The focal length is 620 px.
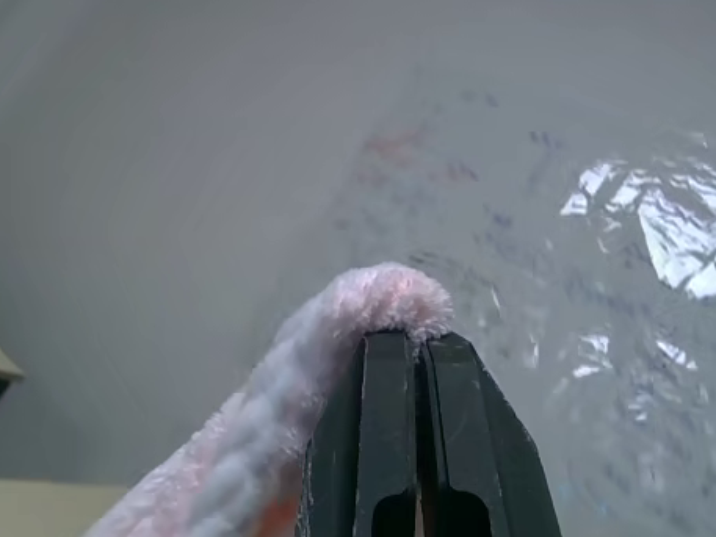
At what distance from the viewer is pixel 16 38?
222.2 cm

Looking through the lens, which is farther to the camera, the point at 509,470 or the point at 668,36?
the point at 668,36

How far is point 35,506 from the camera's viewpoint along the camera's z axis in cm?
85.5

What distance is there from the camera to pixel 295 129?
1.701m

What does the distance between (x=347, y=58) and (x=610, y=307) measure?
0.959 meters

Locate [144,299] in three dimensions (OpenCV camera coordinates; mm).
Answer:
(-608, 91, 1730)

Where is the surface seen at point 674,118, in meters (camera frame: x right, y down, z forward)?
(0.693, -0.329, 1.361)

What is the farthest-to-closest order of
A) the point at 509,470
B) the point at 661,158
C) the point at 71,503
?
1. the point at 661,158
2. the point at 71,503
3. the point at 509,470

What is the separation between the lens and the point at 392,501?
7.9 centimetres

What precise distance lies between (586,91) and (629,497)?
0.894 metres

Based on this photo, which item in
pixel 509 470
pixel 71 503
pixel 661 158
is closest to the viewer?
pixel 509 470

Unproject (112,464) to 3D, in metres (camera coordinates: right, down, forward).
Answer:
(-0.675, 0.538, 1.638)

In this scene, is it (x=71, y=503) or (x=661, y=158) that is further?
(x=661, y=158)

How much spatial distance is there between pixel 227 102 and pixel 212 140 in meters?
0.123

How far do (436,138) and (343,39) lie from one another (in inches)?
17.04

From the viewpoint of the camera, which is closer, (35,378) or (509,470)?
(509,470)

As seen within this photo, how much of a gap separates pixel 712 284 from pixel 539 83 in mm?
603

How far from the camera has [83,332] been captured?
1.777 m

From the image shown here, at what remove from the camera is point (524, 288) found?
4.423 ft

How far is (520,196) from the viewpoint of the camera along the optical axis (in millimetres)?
1420

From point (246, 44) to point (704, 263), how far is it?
1364 mm

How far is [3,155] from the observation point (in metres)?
2.075

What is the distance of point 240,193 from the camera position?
5.614 feet
